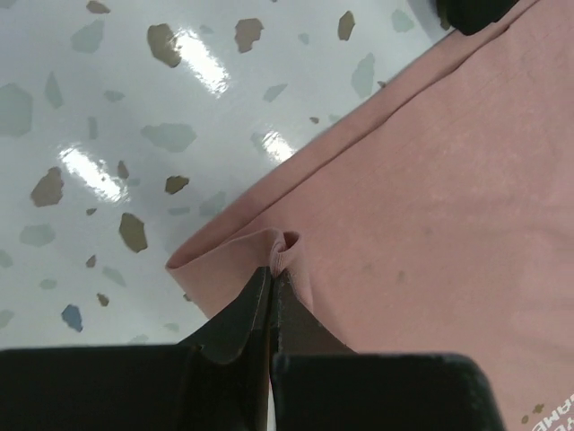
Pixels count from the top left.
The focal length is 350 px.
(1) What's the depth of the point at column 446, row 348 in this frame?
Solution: Approximately 24 cm.
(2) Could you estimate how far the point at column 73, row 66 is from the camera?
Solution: Looks like 15 cm.
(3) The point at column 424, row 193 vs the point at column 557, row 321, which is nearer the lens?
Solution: The closer one is the point at column 424, row 193.
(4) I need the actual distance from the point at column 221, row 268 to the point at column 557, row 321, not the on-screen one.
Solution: ~25 cm
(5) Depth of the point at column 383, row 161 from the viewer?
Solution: Around 20 cm.
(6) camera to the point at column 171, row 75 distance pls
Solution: Close to 16 cm.
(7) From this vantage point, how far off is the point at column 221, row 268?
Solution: Estimated at 18 cm.
